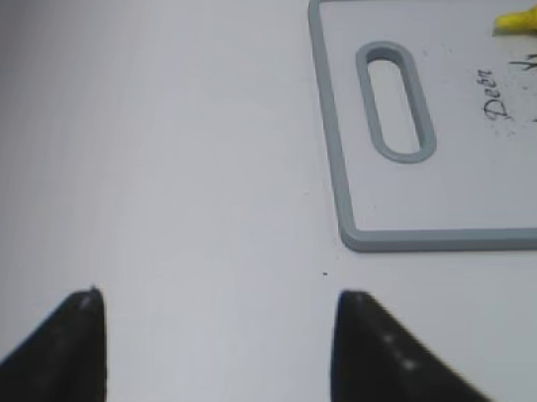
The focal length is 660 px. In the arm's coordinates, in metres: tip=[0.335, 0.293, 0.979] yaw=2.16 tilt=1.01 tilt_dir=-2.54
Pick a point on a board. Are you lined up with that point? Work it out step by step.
Board: pixel (502, 173)
Spot straight below the gripper: below the image
Offset right in the image ≈ 0.172 m
Offset up in the image ≈ 0.198 m
Image right, in the arm's axes = (cos(yaw), sin(yaw)) = (cos(2.16), sin(2.16)) = (-0.556, 0.831)
Image up, in the arm's axes = (-sin(yaw), cos(yaw)) = (-0.831, -0.556)
Move = offset right × image right + offset up × image up = 0.172 × (-0.556, 0.831) + 0.198 × (-0.831, -0.556) = (-0.260, 0.033) m
Target = tip + move = (0.335, 0.293) + (-0.260, 0.033) = (0.075, 0.326) m
Length of the move = √((-0.260)² + 0.033²) = 0.262 m
Lined up (within 0.02 m)? 0.262 ≥ 0.02, so no
